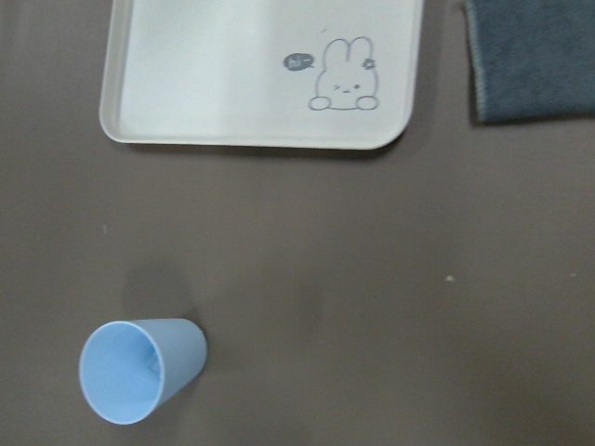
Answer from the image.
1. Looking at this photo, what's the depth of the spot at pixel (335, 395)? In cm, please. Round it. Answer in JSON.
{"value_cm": 35}
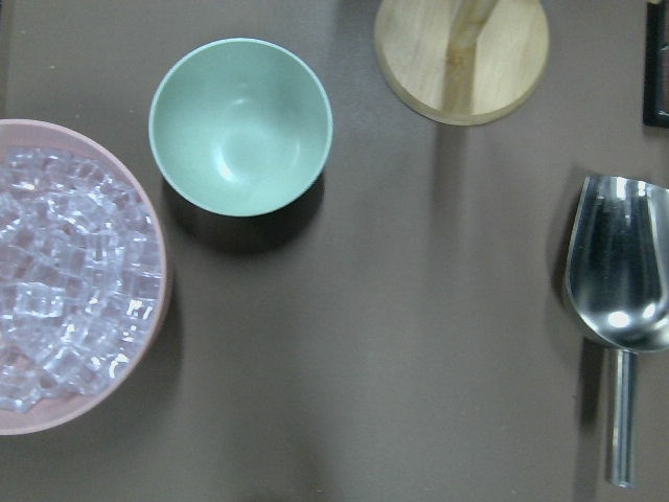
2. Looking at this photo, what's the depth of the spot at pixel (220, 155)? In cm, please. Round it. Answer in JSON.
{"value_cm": 40}
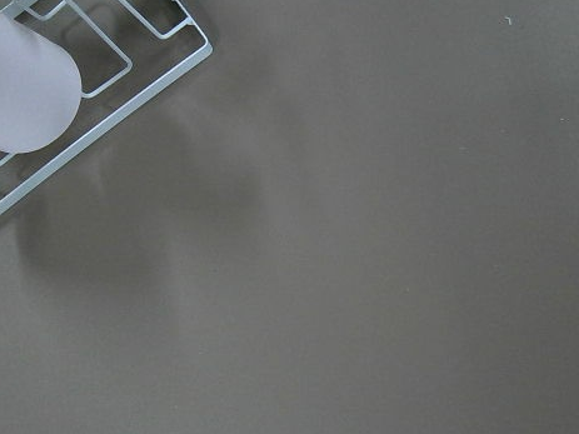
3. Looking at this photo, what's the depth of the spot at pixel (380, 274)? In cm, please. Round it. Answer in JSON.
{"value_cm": 41}
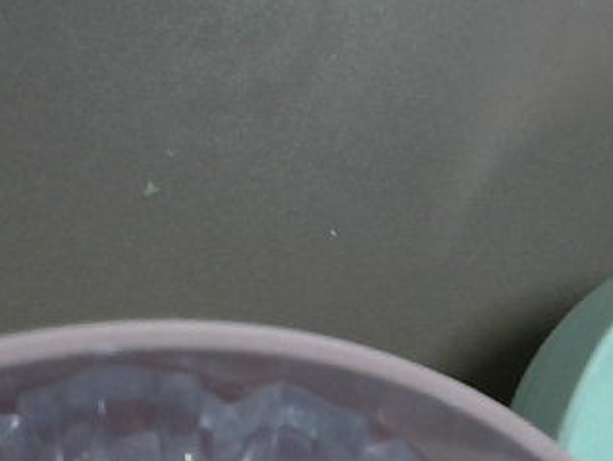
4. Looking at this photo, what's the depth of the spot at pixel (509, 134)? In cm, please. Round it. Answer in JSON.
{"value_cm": 24}
